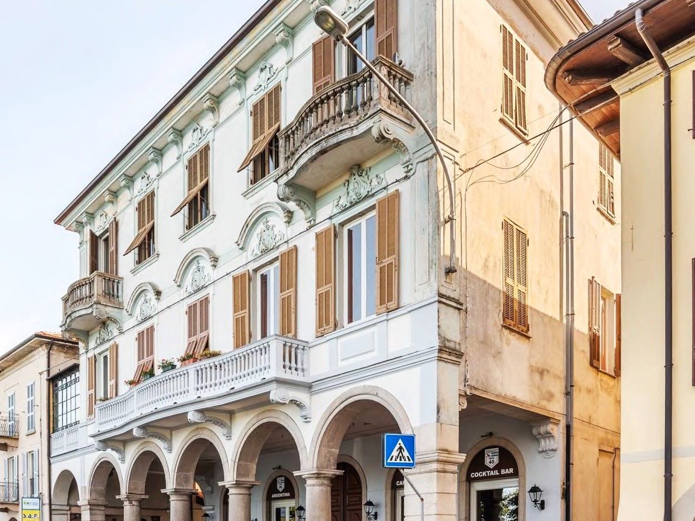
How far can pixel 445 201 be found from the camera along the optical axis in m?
16.3

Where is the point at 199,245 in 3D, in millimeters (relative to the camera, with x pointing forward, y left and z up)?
(23503, 3578, 355)

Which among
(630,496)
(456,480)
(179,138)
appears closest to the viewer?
(630,496)

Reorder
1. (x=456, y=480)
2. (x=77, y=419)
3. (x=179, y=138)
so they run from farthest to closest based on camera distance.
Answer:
(x=77, y=419) > (x=179, y=138) > (x=456, y=480)

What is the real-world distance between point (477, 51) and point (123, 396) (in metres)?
12.5

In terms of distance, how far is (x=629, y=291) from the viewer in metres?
13.6

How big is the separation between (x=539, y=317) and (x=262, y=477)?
10674 millimetres

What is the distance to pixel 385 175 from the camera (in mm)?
17280

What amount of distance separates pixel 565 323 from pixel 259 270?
21.1 ft

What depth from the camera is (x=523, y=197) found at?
61.4 ft

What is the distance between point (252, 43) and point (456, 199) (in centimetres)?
709

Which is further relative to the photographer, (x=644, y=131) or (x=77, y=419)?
(x=77, y=419)

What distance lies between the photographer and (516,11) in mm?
19280

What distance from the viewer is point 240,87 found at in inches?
878

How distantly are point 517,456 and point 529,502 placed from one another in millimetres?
870

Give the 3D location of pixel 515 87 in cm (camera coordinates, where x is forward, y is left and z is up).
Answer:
(1894, -323, 333)

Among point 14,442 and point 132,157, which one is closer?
point 132,157

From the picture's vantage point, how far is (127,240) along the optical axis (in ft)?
92.7

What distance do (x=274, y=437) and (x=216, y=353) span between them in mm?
3518

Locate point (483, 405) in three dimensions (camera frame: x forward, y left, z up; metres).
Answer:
(17.41, -2.39, -2.55)

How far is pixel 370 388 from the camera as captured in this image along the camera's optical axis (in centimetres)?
1691

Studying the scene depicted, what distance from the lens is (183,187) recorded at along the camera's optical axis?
24798mm
